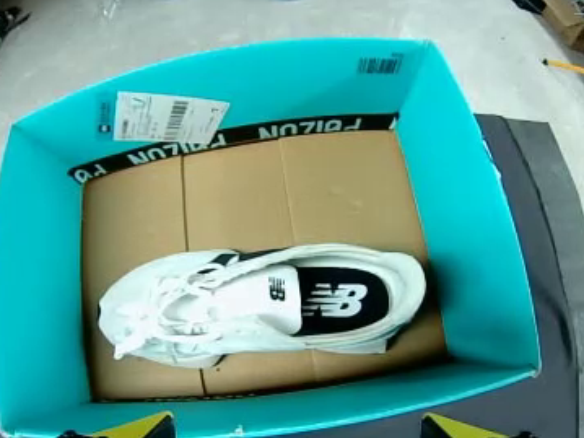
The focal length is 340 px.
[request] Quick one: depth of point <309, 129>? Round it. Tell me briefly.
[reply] About 39 cm from the camera.
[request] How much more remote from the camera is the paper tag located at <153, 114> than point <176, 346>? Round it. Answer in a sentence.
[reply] It's 6 cm deeper.
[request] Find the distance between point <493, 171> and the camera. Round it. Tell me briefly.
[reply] About 21 cm from the camera.
